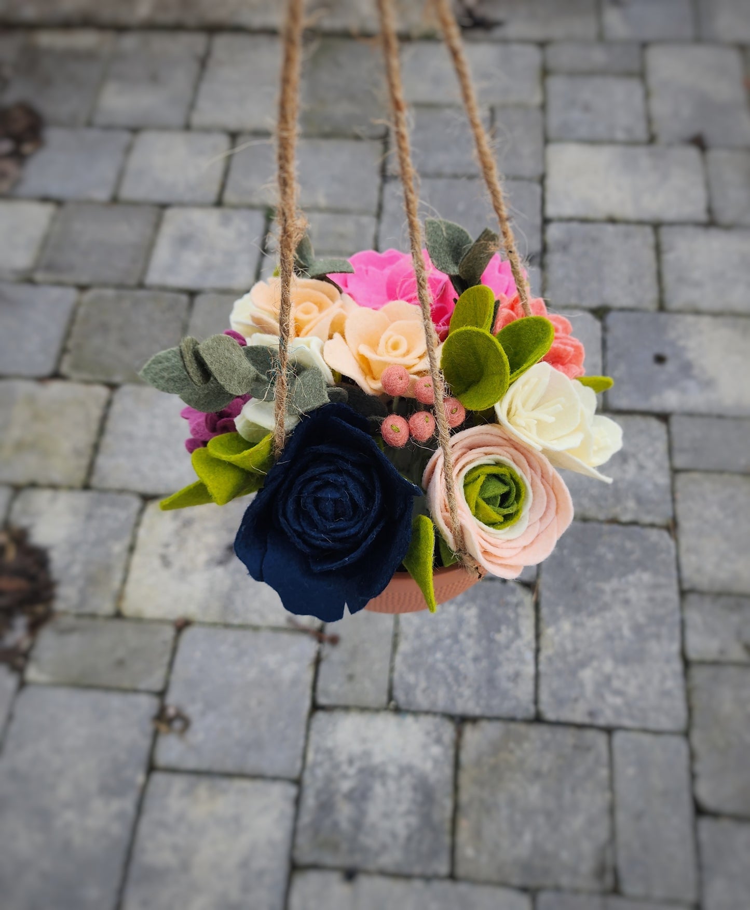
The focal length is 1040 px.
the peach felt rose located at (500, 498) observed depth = 42.0 centimeters
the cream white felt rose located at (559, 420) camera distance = 41.5 centimeters
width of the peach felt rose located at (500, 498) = 6.1 centimeters
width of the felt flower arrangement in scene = 16.9 centimeters
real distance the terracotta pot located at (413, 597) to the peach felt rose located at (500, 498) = 7.4 centimeters
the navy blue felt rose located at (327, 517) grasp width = 6.1 centimeters
